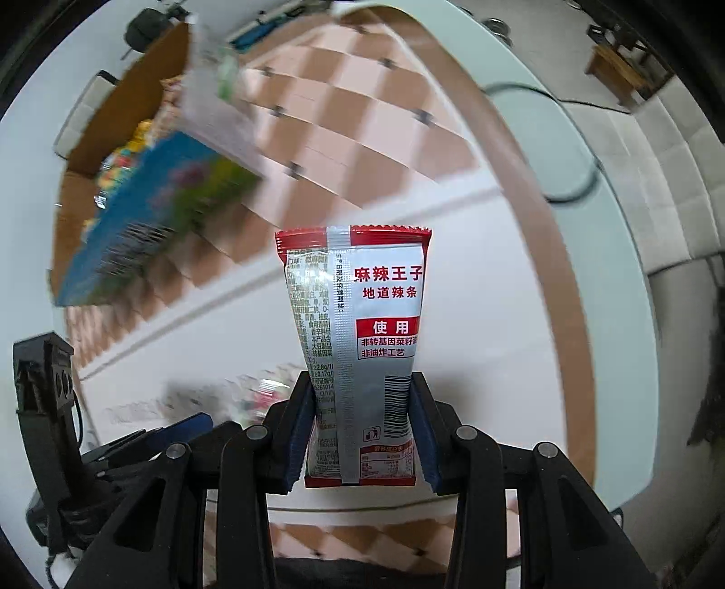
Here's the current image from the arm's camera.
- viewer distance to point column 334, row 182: 205 mm.
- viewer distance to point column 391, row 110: 192 mm.
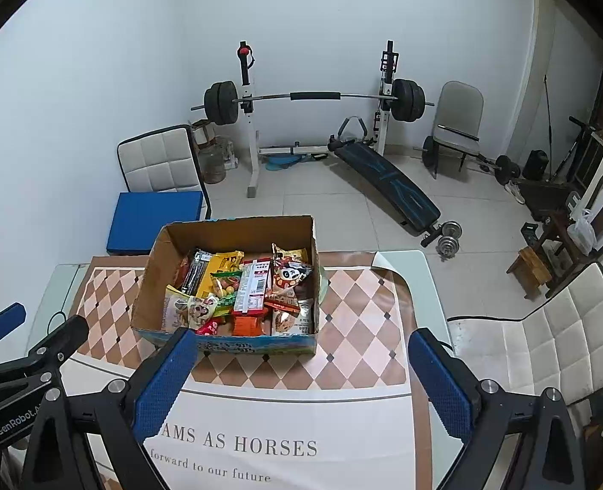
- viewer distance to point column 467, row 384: 70 mm.
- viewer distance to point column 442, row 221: 1623 mm.
